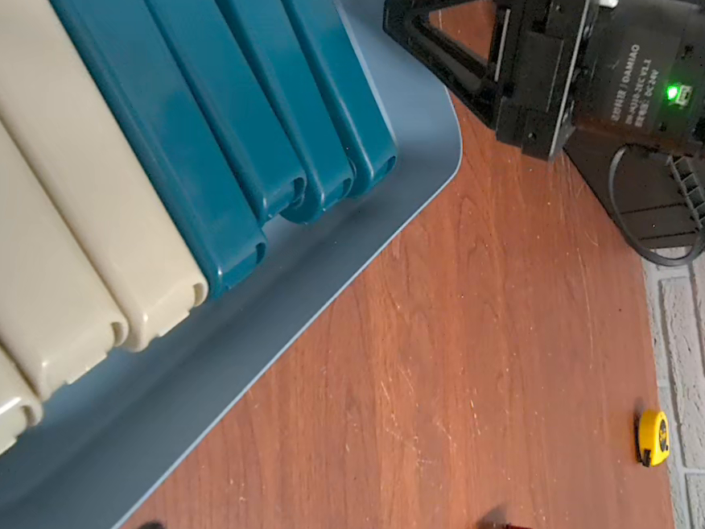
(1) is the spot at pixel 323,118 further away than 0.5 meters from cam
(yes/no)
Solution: no
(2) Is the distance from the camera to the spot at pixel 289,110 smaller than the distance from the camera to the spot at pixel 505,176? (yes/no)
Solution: yes
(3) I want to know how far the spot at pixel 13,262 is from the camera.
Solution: about 0.156 meters
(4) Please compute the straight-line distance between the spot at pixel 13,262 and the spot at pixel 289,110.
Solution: about 0.108 meters
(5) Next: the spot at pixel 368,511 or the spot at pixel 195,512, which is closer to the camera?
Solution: the spot at pixel 195,512
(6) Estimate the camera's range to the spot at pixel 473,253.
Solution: about 0.385 meters
